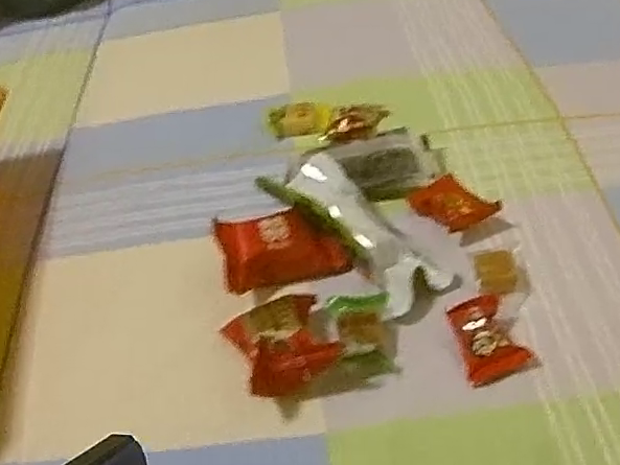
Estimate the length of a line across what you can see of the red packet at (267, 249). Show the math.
Real span: about 6.1 cm
Edge pixels: (224, 257), (336, 237)
Apparent span = sqrt((336 - 224)^2 + (257 - 237)^2) = 114 px
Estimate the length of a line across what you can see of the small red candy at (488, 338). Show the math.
Real span: about 4.0 cm
Edge pixels: (473, 298), (504, 376)
Apparent span = sqrt((504 - 473)^2 + (376 - 298)^2) = 84 px
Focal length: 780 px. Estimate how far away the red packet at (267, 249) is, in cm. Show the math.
Depth = focal length * real span / apparent span = 780 * 6.1 / 114 = 41.7 cm
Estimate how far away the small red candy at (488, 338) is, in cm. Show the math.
Depth = focal length * real span / apparent span = 780 * 4.0 / 84 = 37.1 cm
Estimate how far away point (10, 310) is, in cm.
41.3
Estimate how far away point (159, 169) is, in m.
0.501
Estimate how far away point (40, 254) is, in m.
0.448
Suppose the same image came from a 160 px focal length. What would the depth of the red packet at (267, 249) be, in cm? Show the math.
Depth = focal length * real span / apparent span = 160 * 6.1 / 114 = 8.6 cm
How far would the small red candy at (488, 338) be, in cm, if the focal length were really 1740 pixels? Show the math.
Depth = focal length * real span / apparent span = 1740 * 4.0 / 84 = 82.9 cm
